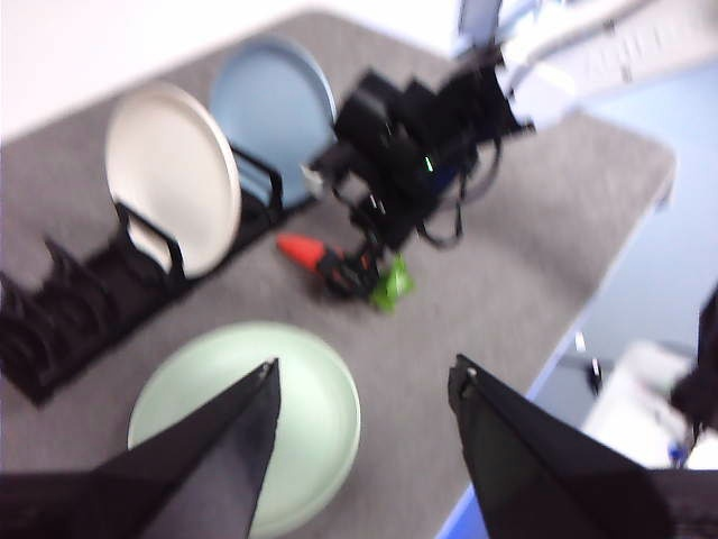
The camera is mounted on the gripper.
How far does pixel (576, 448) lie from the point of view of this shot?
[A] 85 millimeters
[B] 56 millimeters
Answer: A
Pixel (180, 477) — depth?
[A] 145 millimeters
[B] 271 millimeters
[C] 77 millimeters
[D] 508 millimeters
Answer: C
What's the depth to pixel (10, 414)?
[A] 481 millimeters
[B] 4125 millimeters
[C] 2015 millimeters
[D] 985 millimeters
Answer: A
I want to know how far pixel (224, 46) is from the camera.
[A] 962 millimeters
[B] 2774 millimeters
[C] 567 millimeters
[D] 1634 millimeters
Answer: A
